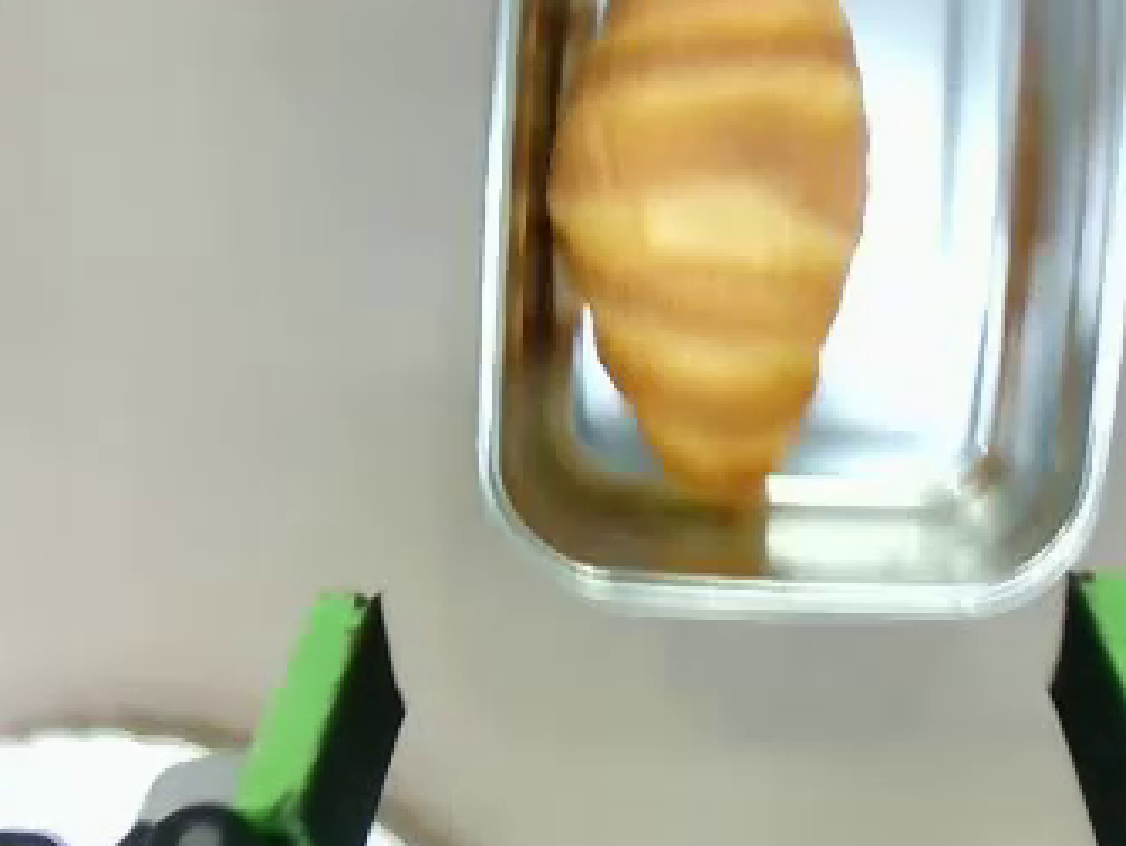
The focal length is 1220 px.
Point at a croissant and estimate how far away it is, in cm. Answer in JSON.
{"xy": [706, 197], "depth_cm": 24.2}
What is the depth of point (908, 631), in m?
0.30
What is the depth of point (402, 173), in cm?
28.9
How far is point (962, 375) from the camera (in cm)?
29.3
